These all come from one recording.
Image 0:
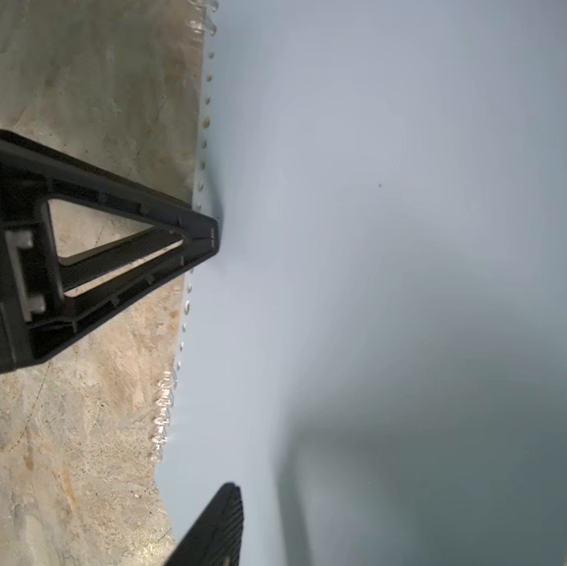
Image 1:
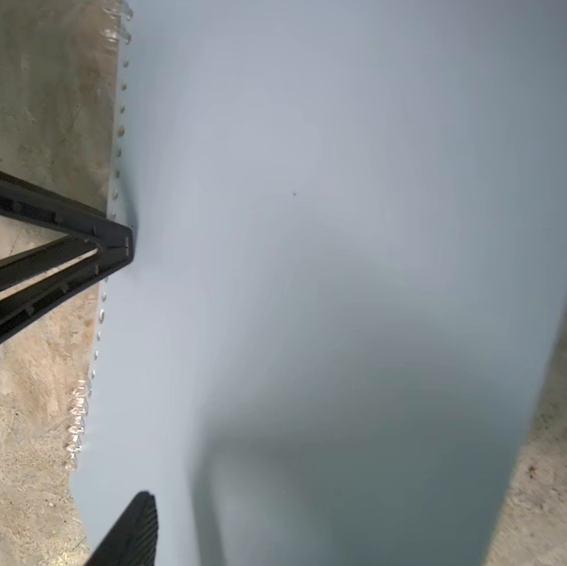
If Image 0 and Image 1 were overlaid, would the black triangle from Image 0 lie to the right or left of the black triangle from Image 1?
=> right
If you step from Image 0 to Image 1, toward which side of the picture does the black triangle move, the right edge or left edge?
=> left edge
